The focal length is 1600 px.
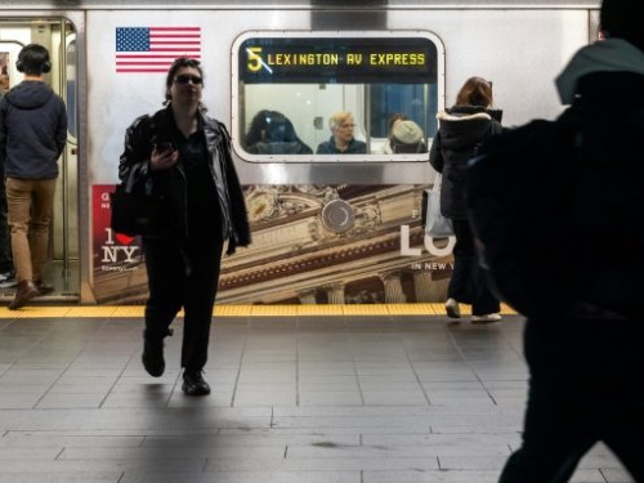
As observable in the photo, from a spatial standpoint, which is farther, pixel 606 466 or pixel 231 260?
pixel 231 260

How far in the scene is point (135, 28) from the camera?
10.9 metres

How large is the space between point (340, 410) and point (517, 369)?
1.51m

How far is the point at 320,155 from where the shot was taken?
1103 centimetres

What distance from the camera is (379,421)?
23.4ft

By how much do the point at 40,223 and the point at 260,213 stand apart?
1608 mm

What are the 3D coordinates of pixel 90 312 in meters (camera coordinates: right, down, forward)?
(-1.58, 0.48, 10.86)

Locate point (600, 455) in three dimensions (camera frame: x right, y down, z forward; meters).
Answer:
(1.11, 0.85, 6.38)

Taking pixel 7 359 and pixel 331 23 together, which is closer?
pixel 7 359

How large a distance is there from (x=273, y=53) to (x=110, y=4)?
1162 millimetres

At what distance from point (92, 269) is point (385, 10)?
2708 mm

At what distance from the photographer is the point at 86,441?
6773mm

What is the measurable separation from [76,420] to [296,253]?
3.95 m

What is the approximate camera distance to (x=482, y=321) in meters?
10.3

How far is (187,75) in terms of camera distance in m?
7.66

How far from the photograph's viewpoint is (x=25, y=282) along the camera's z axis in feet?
36.1

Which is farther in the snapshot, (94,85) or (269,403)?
(94,85)

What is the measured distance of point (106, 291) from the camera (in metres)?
11.1

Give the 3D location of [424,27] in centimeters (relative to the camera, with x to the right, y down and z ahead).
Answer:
(70, -146, 1095)

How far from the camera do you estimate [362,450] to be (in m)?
6.55

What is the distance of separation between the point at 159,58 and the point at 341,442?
4854mm

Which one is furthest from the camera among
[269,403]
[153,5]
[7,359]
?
[153,5]

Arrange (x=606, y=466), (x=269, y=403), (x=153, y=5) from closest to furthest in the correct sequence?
1. (x=606, y=466)
2. (x=269, y=403)
3. (x=153, y=5)
